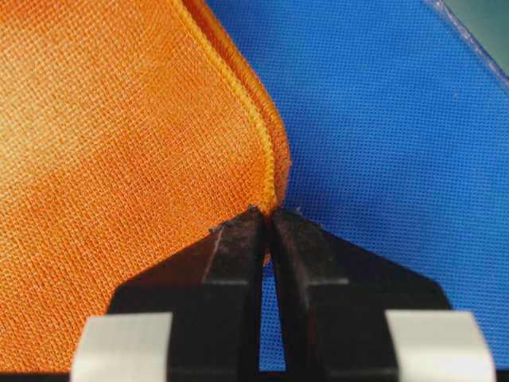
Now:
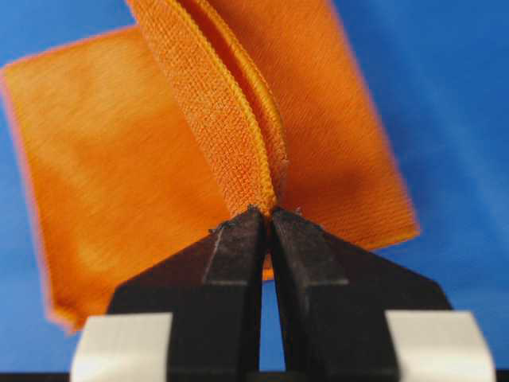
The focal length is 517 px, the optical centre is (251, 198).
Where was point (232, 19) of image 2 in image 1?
out of view
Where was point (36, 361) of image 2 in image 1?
out of view
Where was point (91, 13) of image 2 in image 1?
out of view
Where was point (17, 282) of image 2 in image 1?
out of view
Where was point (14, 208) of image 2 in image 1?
out of view
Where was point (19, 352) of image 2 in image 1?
out of view
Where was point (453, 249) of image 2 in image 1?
out of view
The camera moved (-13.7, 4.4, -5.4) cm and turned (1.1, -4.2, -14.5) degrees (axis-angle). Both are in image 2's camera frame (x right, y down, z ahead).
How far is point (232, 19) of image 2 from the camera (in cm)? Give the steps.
Same point in image 1: out of view, so can't triangulate
Depth by eye ≈ 24.7 cm
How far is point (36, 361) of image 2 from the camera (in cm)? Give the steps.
Same point in image 1: out of view, so can't triangulate
Depth by eye ≈ 23.1 cm
